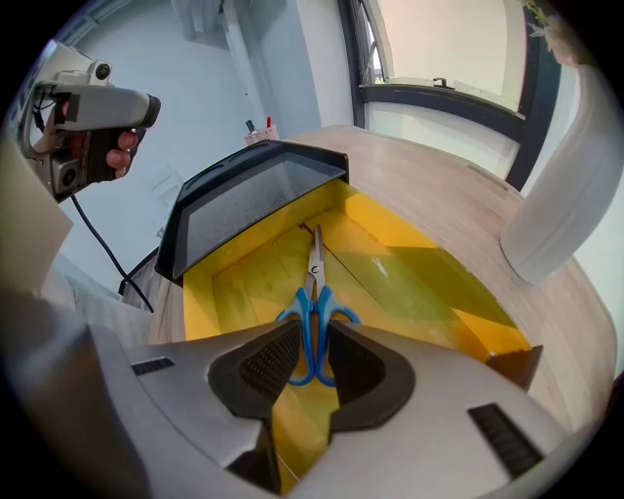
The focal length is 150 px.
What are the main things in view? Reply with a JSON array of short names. ["scissors", "yellow box with black lid", "wooden table", "white vase", "window", "hand holding a gripper device", "black cable"]
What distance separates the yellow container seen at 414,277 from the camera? 12.3 cm.
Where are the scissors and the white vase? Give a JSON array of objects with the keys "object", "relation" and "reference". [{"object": "scissors", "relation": "in", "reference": "yellow box"}, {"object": "white vase", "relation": "on", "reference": "wooden table"}]
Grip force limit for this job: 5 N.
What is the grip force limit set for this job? 5 N
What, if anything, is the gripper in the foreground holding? Nothing clearly held; jaws are open
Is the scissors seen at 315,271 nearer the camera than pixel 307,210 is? Yes.
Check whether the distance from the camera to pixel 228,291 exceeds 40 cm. No.
